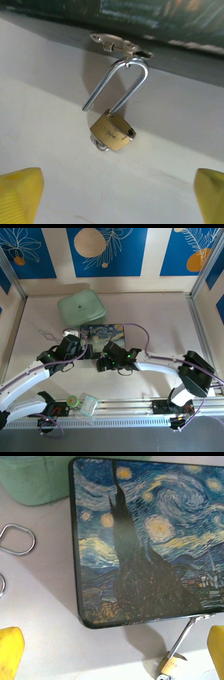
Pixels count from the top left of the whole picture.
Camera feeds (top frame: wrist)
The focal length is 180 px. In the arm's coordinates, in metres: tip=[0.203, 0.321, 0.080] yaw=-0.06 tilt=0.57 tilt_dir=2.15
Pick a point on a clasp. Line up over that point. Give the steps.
Clasp: at (117, 45)
Going straight down, the gripper lands at: (145, 151)
Gap right in the image ~ 0.004 m
Gap up in the image ~ 0.062 m
Image right, in the arm's axes = (cos(yaw), sin(yaw)) = (cos(-0.06), sin(-0.06)) = (0.998, -0.060)
Image up, in the arm's axes = (-sin(yaw), cos(yaw)) = (0.060, 0.998)
Move = gap right * image right + gap up * image up = 0.004 * (0.998, -0.060) + 0.062 * (0.060, 0.998) = (0.008, 0.062) m
Goal = tip + move = (0.203, 0.321) + (0.008, 0.062) = (0.211, 0.383) m
Distance to move = sqrt(0.008**2 + 0.062**2) = 0.063 m
Lined up before moving (within 0.02 m)? 0.063 >= 0.02, so no
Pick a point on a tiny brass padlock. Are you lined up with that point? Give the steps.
Tiny brass padlock: at (113, 131)
Going straight down, the gripper lands at: (145, 151)
Gap right in the image ~ -0.020 m
Gap up in the image ~ 0.018 m
Image right, in the arm's axes = (cos(yaw), sin(yaw)) = (cos(-0.06), sin(-0.06)) = (0.998, -0.060)
Image up, in the arm's axes = (-sin(yaw), cos(yaw)) = (0.060, 0.998)
Move = gap right * image right + gap up * image up = -0.020 * (0.998, -0.060) + 0.018 * (0.060, 0.998) = (-0.019, 0.019) m
Goal = tip + move = (0.203, 0.321) + (-0.019, 0.019) = (0.184, 0.340) m
Distance to move = sqrt((-0.019)**2 + 0.019**2) = 0.027 m
Lined up (within 0.02 m)? 0.027 >= 0.02, so no
